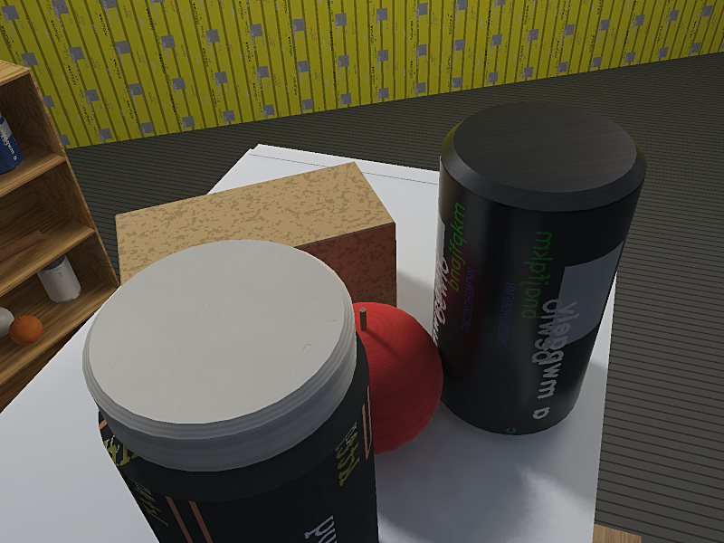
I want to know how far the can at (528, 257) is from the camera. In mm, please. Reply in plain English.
194 millimetres from the camera.
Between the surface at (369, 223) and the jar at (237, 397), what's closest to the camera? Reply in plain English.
The jar at (237, 397), I think.
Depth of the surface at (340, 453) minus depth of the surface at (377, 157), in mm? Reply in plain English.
Depth difference is -2422 millimetres.
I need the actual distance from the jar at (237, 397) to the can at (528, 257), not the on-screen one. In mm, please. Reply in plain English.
Estimated: 111 millimetres.
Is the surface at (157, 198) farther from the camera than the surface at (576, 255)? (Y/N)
Y
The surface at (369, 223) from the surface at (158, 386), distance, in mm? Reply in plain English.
About 166 millimetres, straight-line.
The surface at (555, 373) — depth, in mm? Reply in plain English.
Looks like 232 millimetres.
